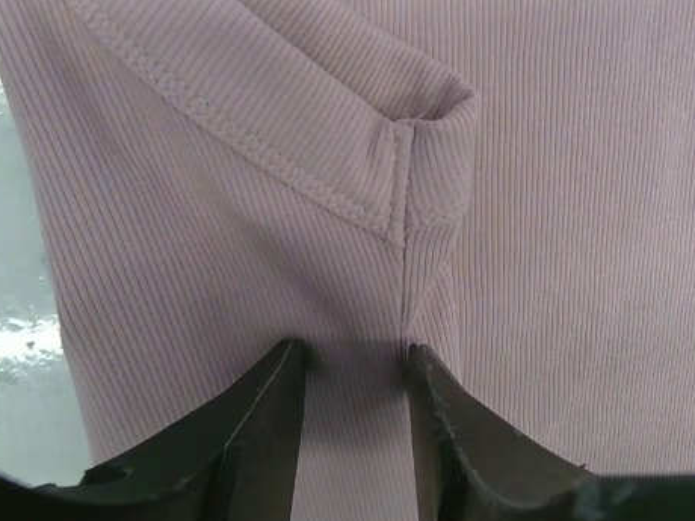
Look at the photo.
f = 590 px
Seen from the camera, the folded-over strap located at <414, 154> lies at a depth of 5.7 inches.
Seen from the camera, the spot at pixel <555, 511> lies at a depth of 1.6 inches.
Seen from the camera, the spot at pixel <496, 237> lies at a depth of 6.2 inches.
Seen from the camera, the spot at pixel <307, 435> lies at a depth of 6.3 inches.
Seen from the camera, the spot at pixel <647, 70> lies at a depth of 6.0 inches.
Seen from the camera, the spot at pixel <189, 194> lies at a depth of 5.4 inches.
